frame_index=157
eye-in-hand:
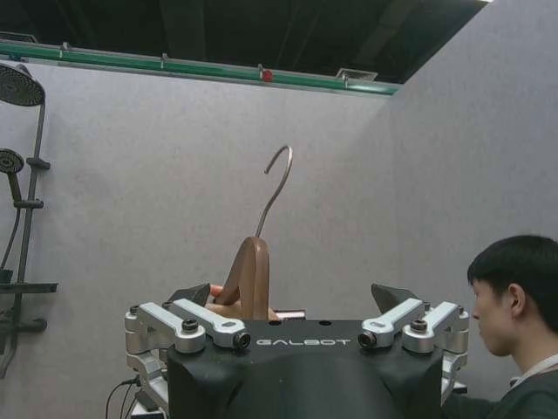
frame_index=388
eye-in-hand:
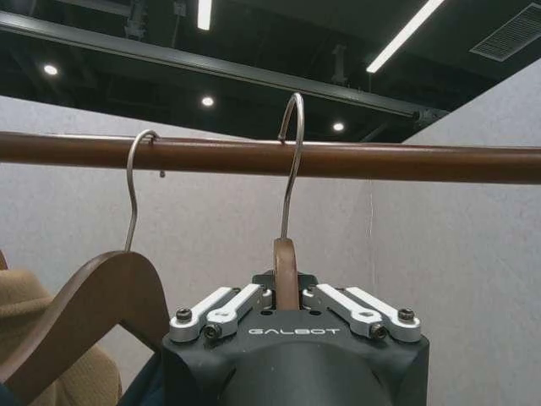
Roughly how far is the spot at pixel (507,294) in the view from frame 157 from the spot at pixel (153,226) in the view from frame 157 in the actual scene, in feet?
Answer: 4.6
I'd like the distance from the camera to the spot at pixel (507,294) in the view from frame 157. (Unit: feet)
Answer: 2.2
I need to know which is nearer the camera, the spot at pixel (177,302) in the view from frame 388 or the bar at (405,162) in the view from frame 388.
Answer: bar at (405,162) in the view from frame 388
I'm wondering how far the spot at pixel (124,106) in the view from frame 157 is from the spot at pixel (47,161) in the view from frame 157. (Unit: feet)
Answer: 1.4
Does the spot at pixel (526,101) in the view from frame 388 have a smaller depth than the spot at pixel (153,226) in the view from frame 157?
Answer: Yes
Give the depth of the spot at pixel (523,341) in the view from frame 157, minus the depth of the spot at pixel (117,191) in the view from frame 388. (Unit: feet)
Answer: -3.8
